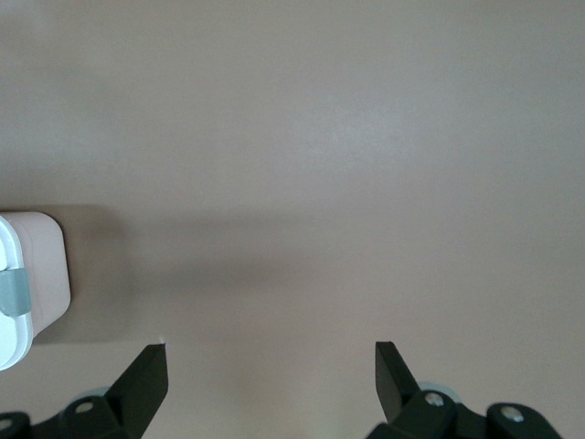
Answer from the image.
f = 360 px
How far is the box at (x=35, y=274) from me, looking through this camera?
52.4cm.
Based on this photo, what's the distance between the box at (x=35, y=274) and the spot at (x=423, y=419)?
60.3cm.
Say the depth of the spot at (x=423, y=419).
9.6cm.
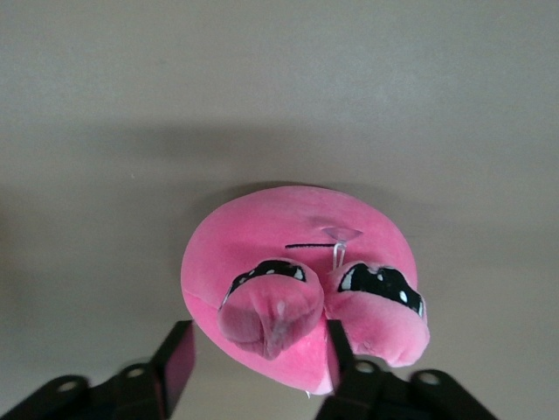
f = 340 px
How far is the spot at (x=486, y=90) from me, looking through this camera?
29.1cm.
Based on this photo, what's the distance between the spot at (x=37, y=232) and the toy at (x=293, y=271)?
31.3cm.
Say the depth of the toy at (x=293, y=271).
17.3cm.
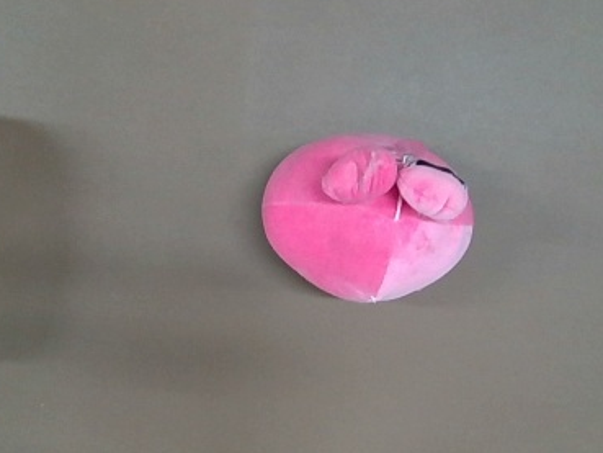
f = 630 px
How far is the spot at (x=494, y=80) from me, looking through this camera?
63.0cm.
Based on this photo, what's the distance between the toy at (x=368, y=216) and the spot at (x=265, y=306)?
20.8cm.
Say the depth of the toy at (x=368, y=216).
49.4cm.
